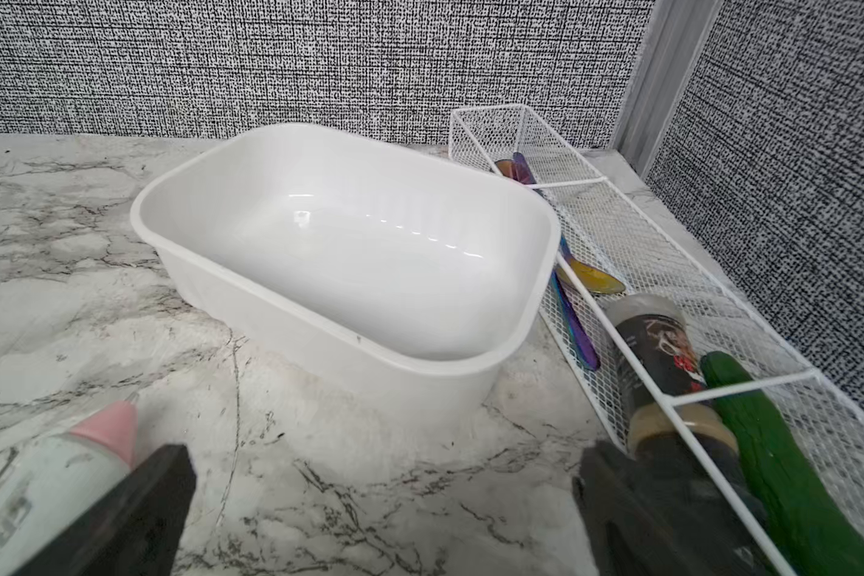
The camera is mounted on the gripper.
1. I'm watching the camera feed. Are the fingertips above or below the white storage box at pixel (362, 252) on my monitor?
below
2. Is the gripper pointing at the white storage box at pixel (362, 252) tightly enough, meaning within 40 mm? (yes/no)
no
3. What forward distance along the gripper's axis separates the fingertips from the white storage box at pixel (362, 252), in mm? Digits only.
219
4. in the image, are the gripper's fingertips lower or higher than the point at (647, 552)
higher
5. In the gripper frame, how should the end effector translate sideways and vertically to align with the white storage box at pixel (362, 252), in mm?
left: 22, down: 64
